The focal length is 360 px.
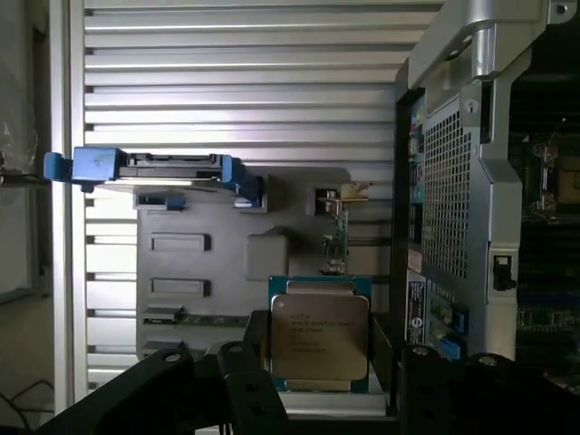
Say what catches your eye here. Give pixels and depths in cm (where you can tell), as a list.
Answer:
- cpu (319,338): 14.3 cm
- grey fixture plate (271,208)

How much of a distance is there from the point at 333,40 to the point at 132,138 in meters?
0.233

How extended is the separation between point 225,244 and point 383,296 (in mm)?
171

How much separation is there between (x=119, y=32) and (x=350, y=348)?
1.307ft

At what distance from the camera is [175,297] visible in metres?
0.369

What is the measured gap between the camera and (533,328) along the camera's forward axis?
1.141 ft

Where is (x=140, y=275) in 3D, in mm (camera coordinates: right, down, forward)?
(-156, 56, 372)

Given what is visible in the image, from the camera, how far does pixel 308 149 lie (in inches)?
14.48

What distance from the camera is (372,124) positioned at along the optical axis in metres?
0.364

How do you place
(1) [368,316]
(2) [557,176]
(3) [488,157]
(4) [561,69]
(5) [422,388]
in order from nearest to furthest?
(5) [422,388] < (1) [368,316] < (3) [488,157] < (4) [561,69] < (2) [557,176]

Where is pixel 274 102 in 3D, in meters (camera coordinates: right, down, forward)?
(-0.016, -0.123, 0.368)

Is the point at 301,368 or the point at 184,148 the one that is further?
the point at 184,148

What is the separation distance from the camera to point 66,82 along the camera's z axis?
0.380 m

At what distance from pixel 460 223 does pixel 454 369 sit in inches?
6.27

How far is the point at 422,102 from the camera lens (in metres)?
0.313

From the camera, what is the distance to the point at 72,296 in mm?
391

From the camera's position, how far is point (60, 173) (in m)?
0.213

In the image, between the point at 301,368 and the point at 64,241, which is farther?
the point at 64,241
